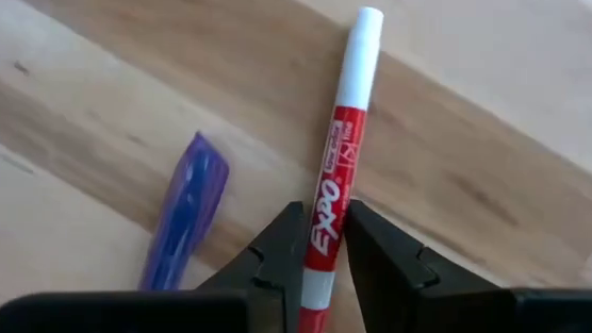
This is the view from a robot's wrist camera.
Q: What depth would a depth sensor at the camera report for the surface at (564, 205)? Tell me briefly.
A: Close to 8.7cm.
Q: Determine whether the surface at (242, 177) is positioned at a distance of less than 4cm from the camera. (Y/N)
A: N
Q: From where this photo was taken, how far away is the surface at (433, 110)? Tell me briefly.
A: Maybe 8.8cm.
